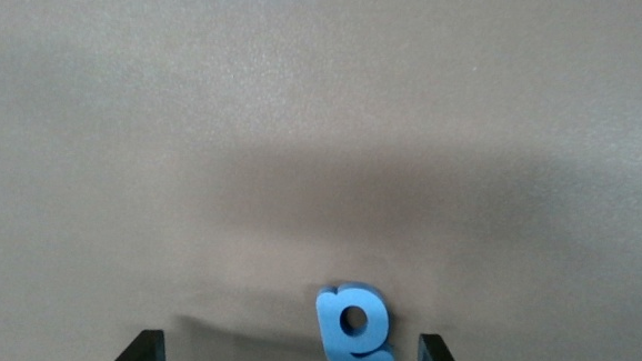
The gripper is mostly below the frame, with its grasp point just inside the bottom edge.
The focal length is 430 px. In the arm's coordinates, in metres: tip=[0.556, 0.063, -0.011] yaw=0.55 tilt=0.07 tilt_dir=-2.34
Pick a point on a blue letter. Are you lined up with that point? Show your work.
Blue letter: pixel (358, 352)
Spot straight below the gripper: (291, 354)
Error right in the picture: about 0.024 m
Error up in the picture: about 0.005 m
Picture right, in the arm's axes = (cos(yaw), sin(yaw)) = (cos(0.55), sin(0.55)) = (0.853, 0.523)
Picture up, in the arm's axes = (-sin(yaw), cos(yaw)) = (-0.523, 0.853)
Move = error right * picture right + error up * picture up = 0.024 * (0.853, 0.523) + 0.005 * (-0.523, 0.853) = (0.018, 0.017) m
Target = tip + move = (0.556, 0.063) + (0.018, 0.017) = (0.574, 0.080) m
Length of the move = sqrt(0.018^2 + 0.017^2) = 0.025 m
Lined up (within 0.02 m)? 0.025 >= 0.02, so no
